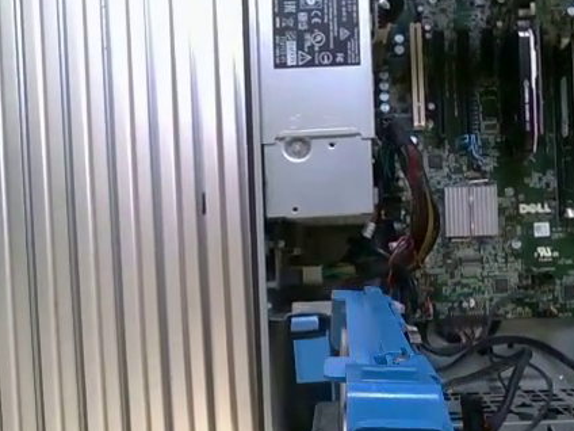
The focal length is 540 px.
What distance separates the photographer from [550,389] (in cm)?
41.7

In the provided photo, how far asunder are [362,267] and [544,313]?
0.17 meters

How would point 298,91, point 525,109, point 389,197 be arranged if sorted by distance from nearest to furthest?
1. point 298,91
2. point 525,109
3. point 389,197

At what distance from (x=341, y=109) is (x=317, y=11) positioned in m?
0.06

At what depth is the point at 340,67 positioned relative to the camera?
320 millimetres

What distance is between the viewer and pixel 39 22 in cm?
53.1

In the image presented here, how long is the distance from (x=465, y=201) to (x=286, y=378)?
0.720 ft

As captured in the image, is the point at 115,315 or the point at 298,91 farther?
the point at 115,315

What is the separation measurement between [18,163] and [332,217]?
0.34 meters

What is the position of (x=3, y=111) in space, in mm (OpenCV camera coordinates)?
(-265, -96, 534)

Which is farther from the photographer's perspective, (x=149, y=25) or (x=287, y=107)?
(x=149, y=25)

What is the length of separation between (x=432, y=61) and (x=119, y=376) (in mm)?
396

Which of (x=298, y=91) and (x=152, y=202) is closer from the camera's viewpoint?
(x=298, y=91)

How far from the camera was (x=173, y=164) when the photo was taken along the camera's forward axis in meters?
0.51

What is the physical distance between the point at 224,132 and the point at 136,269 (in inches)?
5.87

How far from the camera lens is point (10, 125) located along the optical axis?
52.9 centimetres

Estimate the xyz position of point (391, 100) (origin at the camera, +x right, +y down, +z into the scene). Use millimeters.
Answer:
(90, -97, 459)

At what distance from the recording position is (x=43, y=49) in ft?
1.74

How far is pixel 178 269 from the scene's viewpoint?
499 millimetres

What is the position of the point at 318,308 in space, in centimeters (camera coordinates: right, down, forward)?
(1.9, 5.6, 32.0)

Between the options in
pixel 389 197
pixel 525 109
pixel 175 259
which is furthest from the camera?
pixel 175 259

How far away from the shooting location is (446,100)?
0.46 metres

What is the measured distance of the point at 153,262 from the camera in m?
0.50
